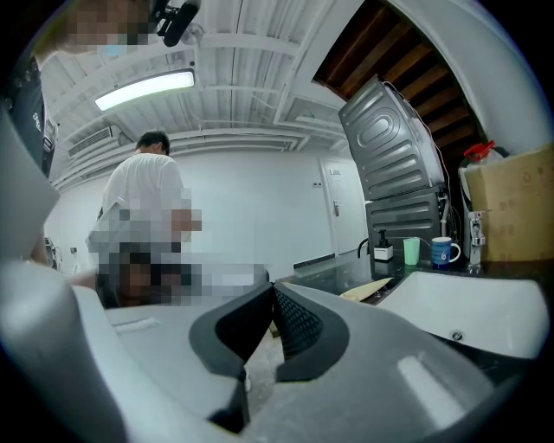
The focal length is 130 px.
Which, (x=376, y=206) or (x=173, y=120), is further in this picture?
(x=173, y=120)

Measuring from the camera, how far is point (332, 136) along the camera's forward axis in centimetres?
213.2

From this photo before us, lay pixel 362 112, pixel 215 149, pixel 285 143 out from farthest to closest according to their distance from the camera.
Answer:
pixel 285 143 → pixel 215 149 → pixel 362 112

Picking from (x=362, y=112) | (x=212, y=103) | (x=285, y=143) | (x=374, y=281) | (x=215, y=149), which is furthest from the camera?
(x=285, y=143)

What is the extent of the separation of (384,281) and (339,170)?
293.2cm

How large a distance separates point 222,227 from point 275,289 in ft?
6.606

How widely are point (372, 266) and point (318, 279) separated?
0.762 feet

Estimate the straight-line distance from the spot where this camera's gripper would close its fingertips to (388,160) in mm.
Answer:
972

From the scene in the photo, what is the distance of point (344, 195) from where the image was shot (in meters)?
2.606

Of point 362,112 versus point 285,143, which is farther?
point 285,143

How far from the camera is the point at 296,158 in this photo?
7.873 feet

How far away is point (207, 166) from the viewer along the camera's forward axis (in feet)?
6.427

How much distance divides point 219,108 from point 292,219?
6.886 feet

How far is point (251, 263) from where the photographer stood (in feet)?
6.497

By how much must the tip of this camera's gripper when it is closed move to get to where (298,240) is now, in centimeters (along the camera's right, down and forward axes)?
(39.1, 32.1, 211.5)

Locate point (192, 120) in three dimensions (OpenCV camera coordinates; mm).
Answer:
(-1303, -1533, 1561)

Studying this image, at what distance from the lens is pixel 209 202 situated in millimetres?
1924

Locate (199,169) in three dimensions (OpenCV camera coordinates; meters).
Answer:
(-1.269, -0.821, 1.925)

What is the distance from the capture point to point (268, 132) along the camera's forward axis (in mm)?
1798

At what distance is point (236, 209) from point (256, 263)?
90.8 cm

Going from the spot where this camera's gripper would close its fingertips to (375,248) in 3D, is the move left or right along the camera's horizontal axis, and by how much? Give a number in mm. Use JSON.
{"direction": "right", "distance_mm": 452}

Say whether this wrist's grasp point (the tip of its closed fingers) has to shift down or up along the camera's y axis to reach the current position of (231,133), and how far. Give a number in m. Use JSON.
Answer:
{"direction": "up", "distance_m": 1.281}

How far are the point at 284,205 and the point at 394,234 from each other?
1.709 m

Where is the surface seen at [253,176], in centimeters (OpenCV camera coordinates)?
(-38.5, -72.0, 214.3)

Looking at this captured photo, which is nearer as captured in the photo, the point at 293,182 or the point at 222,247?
the point at 222,247

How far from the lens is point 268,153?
88.92 inches

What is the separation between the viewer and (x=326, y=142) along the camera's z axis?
2446mm
